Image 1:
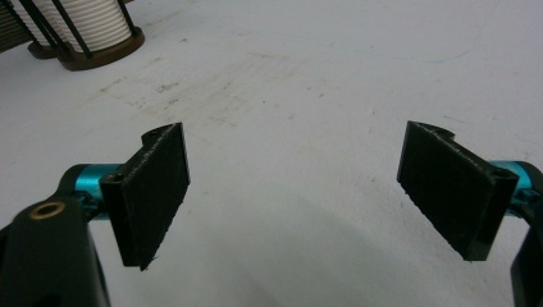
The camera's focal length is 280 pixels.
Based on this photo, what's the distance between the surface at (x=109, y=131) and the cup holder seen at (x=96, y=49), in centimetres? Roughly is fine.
17 centimeters.
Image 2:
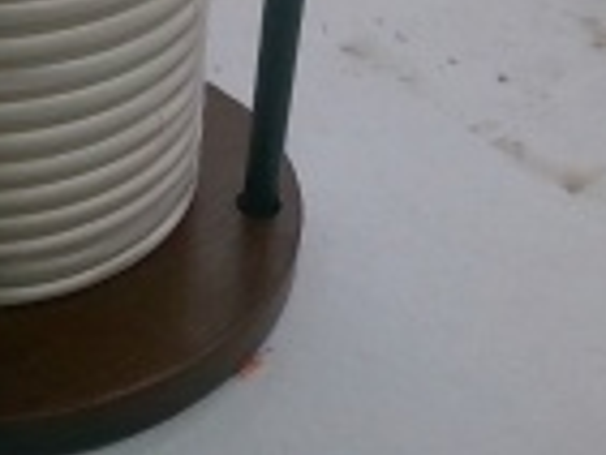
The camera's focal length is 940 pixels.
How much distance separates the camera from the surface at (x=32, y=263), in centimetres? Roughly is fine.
14 centimeters.
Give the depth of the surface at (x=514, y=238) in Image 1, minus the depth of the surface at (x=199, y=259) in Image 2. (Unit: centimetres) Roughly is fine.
-5 centimeters.
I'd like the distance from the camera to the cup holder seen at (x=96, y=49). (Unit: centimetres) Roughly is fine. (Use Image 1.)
33 centimeters.
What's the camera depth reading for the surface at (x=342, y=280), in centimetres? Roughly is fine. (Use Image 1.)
12 centimeters.
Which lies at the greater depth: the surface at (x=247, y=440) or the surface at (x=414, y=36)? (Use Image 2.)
The surface at (x=414, y=36).
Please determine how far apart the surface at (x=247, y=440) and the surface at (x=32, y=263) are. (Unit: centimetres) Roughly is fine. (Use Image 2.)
4 centimeters.
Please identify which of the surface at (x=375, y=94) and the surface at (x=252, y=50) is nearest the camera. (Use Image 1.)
The surface at (x=375, y=94).
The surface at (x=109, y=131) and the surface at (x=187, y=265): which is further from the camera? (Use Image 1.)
The surface at (x=109, y=131).
